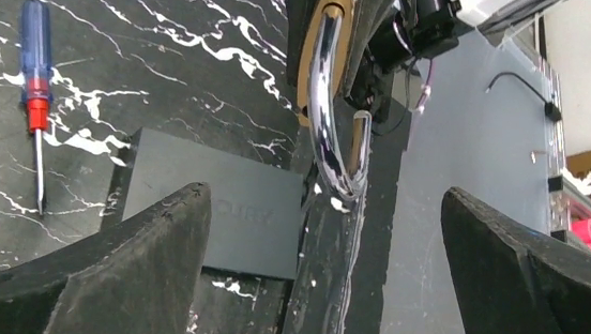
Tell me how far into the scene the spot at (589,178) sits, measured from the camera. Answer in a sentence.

The picture puts the spot at (589,178) at a depth of 0.885m.

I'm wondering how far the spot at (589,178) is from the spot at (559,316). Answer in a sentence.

Going straight from the spot at (559,316) to the spot at (589,178) covers 0.982m.

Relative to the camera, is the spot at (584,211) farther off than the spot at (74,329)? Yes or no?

Yes

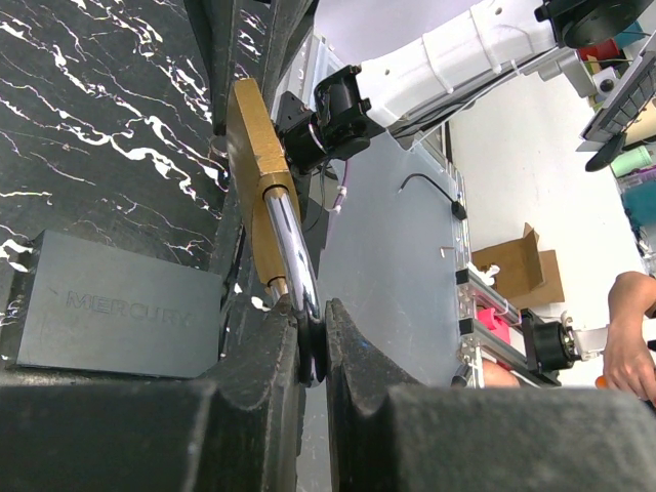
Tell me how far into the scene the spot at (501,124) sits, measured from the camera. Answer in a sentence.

The picture puts the spot at (501,124) at a depth of 2.861m.

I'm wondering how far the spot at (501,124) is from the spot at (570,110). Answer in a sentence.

Going straight from the spot at (570,110) to the spot at (501,124) covers 0.391m.

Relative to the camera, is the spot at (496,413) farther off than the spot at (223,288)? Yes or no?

No

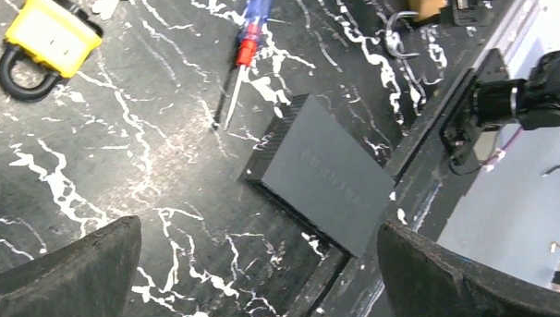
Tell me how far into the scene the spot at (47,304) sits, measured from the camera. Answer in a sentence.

The picture puts the spot at (47,304) at a depth of 0.083m.

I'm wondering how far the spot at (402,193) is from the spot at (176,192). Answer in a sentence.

Going straight from the spot at (176,192) to the spot at (402,193) covers 0.308m.

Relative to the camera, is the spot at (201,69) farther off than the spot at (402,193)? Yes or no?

No

